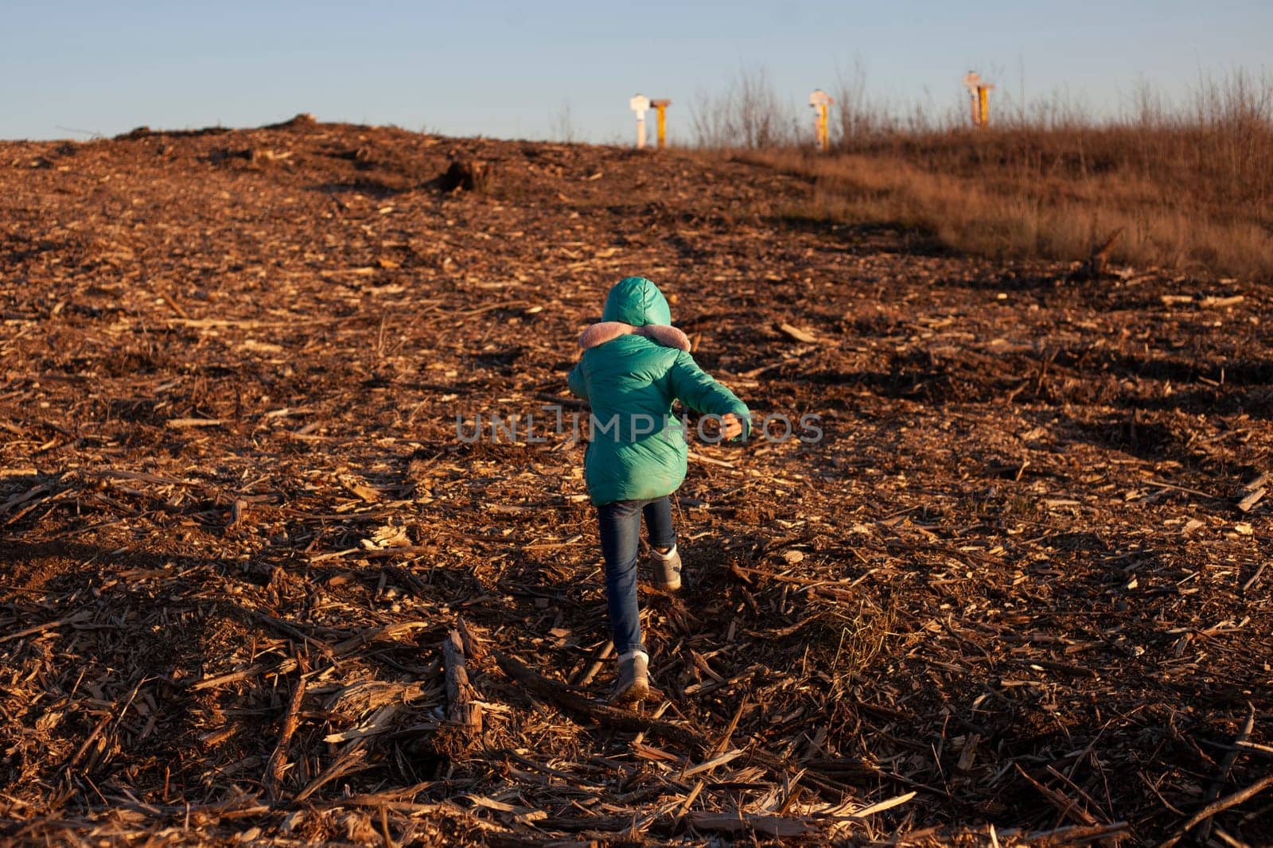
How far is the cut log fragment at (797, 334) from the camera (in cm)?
852.3
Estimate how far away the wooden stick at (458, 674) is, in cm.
355.1
